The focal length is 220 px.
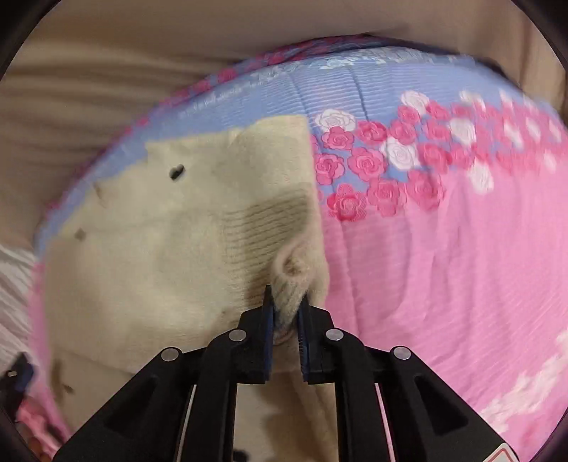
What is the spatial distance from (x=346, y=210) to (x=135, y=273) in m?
0.18

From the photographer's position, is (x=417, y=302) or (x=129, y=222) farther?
(x=129, y=222)

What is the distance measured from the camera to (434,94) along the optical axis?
0.17 m

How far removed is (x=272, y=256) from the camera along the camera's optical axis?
0.13 meters

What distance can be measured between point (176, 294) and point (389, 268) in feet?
0.49

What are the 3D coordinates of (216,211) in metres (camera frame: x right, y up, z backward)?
(-0.052, 0.020, -0.158)

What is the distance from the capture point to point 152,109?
0.32m

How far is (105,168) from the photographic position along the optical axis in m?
0.30

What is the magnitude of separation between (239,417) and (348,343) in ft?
0.37

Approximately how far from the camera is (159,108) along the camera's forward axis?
0.32 m

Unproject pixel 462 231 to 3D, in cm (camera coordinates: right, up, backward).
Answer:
(13.8, 0.6, -13.0)

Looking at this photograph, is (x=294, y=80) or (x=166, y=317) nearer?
(x=166, y=317)

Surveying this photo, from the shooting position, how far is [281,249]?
4.73 inches

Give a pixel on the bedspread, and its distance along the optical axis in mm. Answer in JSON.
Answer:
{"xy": [444, 249], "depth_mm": 131}

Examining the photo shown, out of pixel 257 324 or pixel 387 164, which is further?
pixel 387 164

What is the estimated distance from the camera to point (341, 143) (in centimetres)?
18.2

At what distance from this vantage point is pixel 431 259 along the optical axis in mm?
132

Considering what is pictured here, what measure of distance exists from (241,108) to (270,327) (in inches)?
9.87
